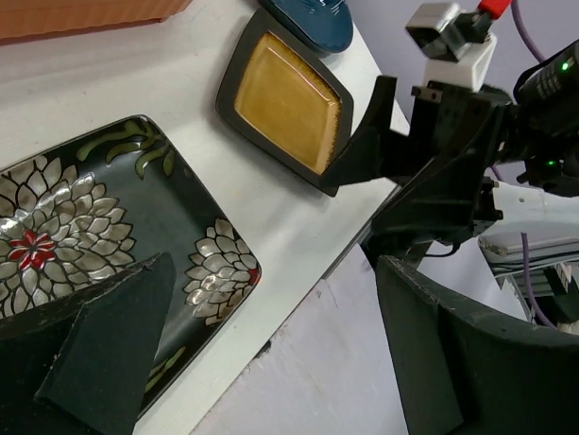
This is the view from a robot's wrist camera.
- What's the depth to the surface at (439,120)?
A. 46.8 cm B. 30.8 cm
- B. 30.8 cm
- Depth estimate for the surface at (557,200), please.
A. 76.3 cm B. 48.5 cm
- B. 48.5 cm
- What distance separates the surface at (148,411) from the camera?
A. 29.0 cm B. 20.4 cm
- A. 29.0 cm
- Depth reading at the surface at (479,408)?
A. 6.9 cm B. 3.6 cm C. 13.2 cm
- A. 6.9 cm
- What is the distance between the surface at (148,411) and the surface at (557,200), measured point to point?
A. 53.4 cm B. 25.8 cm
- A. 53.4 cm
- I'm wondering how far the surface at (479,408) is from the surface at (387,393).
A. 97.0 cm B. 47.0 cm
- B. 47.0 cm
